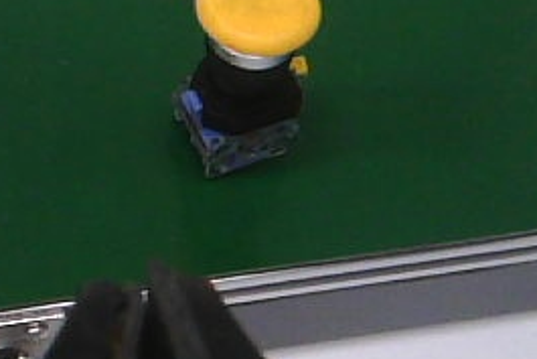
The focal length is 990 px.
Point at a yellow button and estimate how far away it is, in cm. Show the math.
Position in the image: (256, 5)
Opposite edges: (197, 6), (319, 6)
Size in pixels = 319 - 197 = 122 px
Actual size ~ 3.6 cm
Depth = focal length * actual size / size in pixels = 990 * 3.6 / 122 = 29.2 cm
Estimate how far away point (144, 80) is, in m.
0.374
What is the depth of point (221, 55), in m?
0.307
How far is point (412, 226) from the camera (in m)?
0.342
